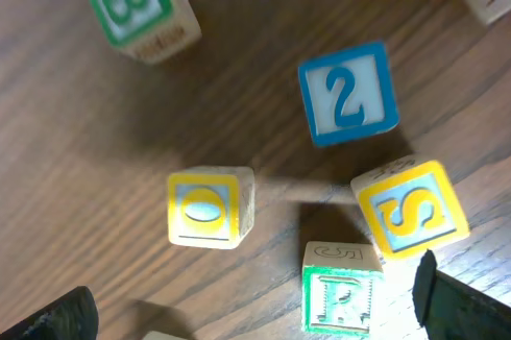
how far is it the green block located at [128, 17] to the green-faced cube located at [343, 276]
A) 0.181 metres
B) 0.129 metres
B
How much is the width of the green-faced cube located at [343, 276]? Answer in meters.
0.027 metres
